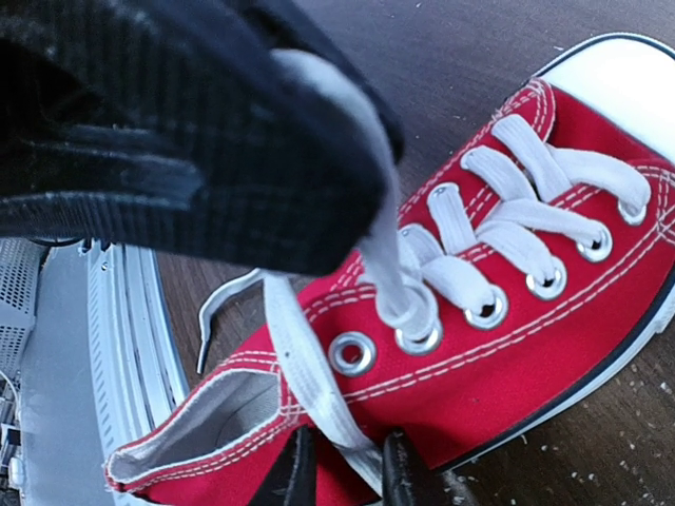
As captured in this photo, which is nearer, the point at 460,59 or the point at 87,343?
the point at 460,59

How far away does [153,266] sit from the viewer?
26.5cm

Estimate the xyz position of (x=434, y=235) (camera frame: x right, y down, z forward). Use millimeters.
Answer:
(23, -4, 89)

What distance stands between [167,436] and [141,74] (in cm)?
11.7

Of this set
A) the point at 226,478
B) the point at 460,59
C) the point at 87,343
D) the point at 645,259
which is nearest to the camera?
the point at 645,259

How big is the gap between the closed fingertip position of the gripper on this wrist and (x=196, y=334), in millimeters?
143

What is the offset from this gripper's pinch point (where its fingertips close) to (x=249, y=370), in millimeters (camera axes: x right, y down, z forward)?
(-27, -22, 0)

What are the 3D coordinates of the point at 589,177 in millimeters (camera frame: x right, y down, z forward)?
(61, -18, 74)

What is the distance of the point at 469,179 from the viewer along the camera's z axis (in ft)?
0.30

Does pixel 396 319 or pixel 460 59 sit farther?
pixel 460 59

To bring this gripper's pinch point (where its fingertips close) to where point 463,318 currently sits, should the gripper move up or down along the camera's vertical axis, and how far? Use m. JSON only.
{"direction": "up", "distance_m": 0.040}

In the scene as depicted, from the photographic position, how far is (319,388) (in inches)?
2.81

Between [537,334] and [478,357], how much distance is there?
0.01m

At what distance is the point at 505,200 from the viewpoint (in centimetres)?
8.4

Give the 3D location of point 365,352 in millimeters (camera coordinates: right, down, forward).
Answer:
(5, 22, 75)

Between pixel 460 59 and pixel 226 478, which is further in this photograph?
pixel 460 59

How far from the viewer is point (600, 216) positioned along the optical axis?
6.9 centimetres

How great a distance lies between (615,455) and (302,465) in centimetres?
9.7

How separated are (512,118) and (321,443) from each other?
105 millimetres

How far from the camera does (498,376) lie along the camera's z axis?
2.85 inches

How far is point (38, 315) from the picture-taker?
0.48 m

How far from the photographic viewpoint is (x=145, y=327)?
9.41 inches

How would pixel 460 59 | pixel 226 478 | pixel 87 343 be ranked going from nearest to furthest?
pixel 226 478, pixel 460 59, pixel 87 343

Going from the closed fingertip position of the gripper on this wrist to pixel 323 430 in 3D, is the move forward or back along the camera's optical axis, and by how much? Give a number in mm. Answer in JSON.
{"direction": "back", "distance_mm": 19}

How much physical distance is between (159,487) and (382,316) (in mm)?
102

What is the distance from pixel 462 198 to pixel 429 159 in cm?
7.6

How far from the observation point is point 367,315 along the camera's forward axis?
7.6cm
